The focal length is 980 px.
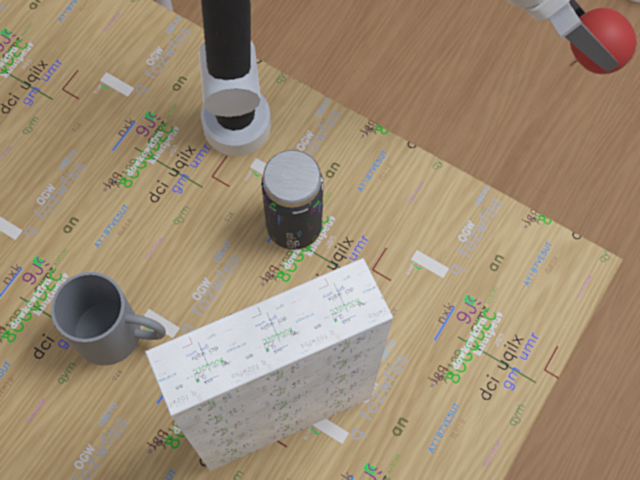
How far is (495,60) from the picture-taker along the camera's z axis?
6.472 feet

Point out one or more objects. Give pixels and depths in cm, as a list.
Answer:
- jar (293, 199): 98.0 cm

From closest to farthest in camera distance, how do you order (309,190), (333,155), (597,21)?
(309,190), (597,21), (333,155)

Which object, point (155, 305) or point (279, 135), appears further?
point (279, 135)

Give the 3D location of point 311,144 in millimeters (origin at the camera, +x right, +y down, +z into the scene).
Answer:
(-10, -112, 1153)

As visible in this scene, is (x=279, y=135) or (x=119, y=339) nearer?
(x=119, y=339)

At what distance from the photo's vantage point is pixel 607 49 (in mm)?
1049

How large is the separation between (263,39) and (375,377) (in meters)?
1.18

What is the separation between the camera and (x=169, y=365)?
2.451 feet

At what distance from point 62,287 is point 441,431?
41.8cm

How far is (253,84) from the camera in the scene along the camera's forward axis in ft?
3.37

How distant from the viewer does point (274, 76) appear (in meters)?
1.19

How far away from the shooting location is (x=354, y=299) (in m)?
0.77

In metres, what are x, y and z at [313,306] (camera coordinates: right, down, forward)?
(-0.005, 0.052, 0.764)

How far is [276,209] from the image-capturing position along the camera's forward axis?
1001 millimetres

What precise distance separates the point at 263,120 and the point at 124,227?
0.20 m

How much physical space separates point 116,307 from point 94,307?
0.02m

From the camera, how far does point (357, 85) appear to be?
6.399 ft
